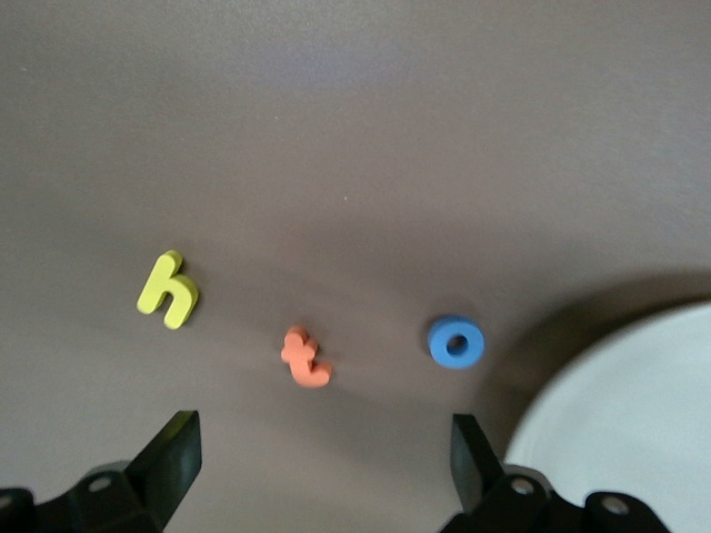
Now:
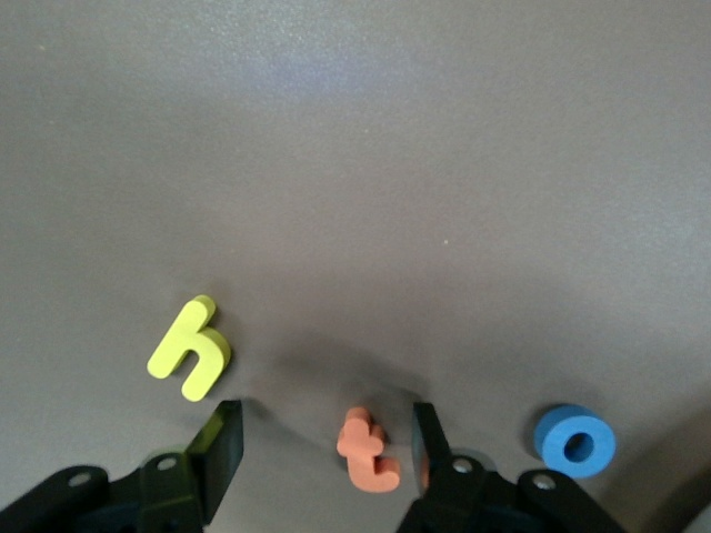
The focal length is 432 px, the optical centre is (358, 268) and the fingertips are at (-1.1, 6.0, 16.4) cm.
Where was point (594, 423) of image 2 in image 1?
[468, 328]
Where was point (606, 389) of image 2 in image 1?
[477, 301]
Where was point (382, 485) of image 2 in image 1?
[317, 382]
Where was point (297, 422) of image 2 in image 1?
[251, 339]
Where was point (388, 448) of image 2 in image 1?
[319, 353]
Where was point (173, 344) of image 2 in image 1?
[154, 287]
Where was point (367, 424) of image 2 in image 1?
[302, 338]
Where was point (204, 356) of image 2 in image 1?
[178, 296]
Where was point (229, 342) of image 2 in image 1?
[196, 284]
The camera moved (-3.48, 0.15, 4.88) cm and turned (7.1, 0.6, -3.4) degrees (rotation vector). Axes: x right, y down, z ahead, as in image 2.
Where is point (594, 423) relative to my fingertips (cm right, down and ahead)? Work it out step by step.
Same point in image 1: (468, 328)
Lens distortion: small
With the camera's turn undone = (468, 328) rotated by (-7.1, -0.6, 3.4) degrees = (461, 390)
Shift in x = 461 - 594 = -133 px
Pixels from centre = 461 - 358 = 103 px
Depth = (focal length * move right - pixels from centre * move ahead) / shift = (432 * (-3.48) - 103 * 4.88) / (-133) = (-1503.36 - 502.64) / (-133) = -2006 / (-133) = 15.1 cm
Right of the camera ≈ 8.4 cm
Down from the camera ≈ 5.5 cm
From the fingertips = (right, down, depth) - fingertips = (8.4, 5.5, 15.1) - (-1.1, 6.0, 16.4) = (9.5, -0.5, -1.3) cm
Between the fingers? no
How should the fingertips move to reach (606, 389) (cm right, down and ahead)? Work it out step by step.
Same point in image 1: (477, 301)
Lens distortion: small
With the camera's turn undone = (477, 301) rotated by (-7.1, -0.6, 3.4) degrees = (470, 362)
Shift in x = 470 - 606 = -136 px
Pixels from centre = 470 - 358 = 112 px
Depth = (focal length * move right - pixels from centre * move ahead) / shift = (432 * (-3.48) - 112 * 4.88) / (-136) = (-1503.36 - 546.56) / (-136) = -2049.92 / (-136) = 15.1 cm
Right of the camera = (x - centre x) * depth / focal length = (606 - 358) * 15.1 / 432 = 8.7 cm
Down from the camera = (y - centre y) * depth / focal length = (389 - 268) * 15.1 / 432 = 4.2 cm
From the fingertips = (right, down, depth) - fingertips = (8.7, 4.2, 15.1) - (-1.1, 6.0, 16.4) = (9.8, -1.8, -1.3) cm
Between the fingers? no
